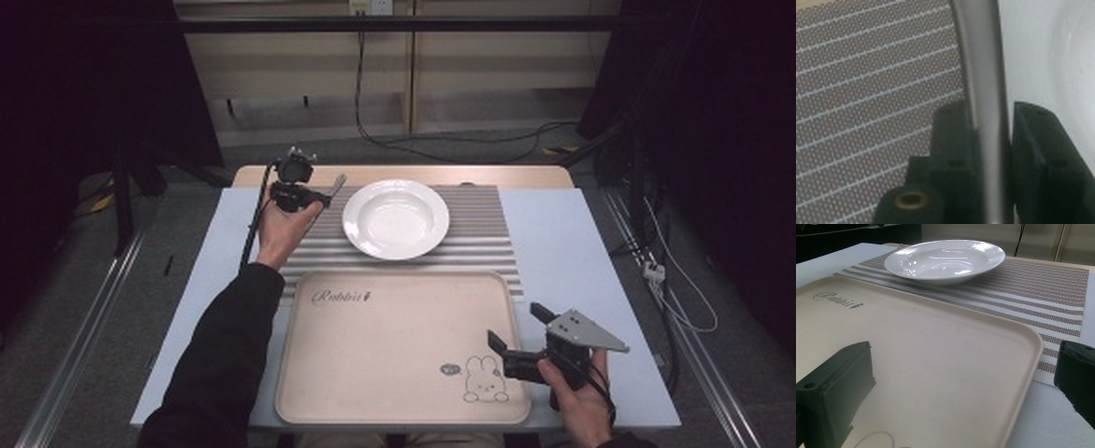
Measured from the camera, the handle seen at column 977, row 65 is 0.097 m away.
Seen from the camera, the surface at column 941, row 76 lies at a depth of 0.208 m.
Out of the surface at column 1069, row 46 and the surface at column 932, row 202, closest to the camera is the surface at column 932, row 202.
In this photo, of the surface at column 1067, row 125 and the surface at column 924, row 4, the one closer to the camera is the surface at column 1067, row 125.
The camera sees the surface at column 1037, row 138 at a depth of 0.085 m.
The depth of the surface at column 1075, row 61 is 0.207 m.
